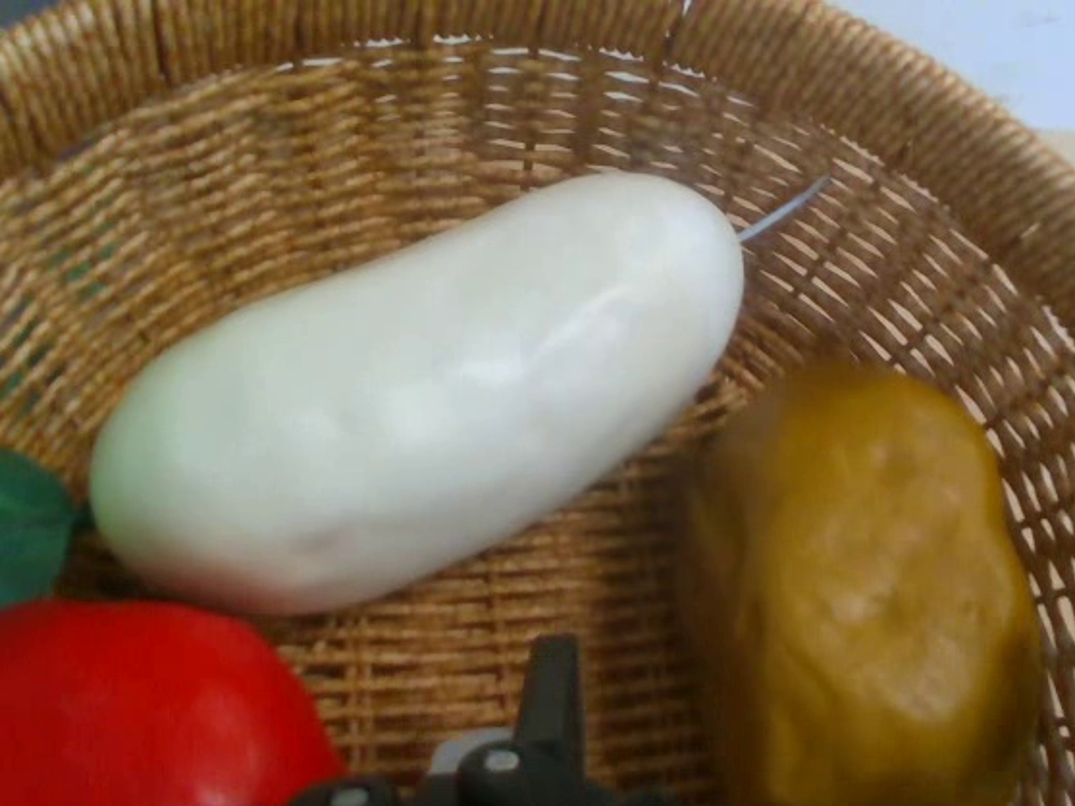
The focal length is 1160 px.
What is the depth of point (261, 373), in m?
0.19
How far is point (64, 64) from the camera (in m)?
0.20
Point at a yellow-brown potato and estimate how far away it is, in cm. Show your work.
Location: (860, 596)
Endpoints: (686, 626), (1028, 581)
Size in pixels = sqrt((1028 - 686)^2 + (626 - 581)^2) = 345 px
True size: about 6.0 cm
Distance = focal length * true size / size in pixels = 1160 * 6.0 / 345 = 20.2 cm
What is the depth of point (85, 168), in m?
0.22
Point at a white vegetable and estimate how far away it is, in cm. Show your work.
Location: (426, 394)
Endpoints: (101, 535), (742, 280)
Size in pixels = sqrt((742 - 101)^2 + (535 - 280)^2) = 690 px
True size: about 12.5 cm
Distance = focal length * true size / size in pixels = 1160 * 12.5 / 690 = 21.0 cm
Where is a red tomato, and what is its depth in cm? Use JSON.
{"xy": [145, 762], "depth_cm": 15.8}
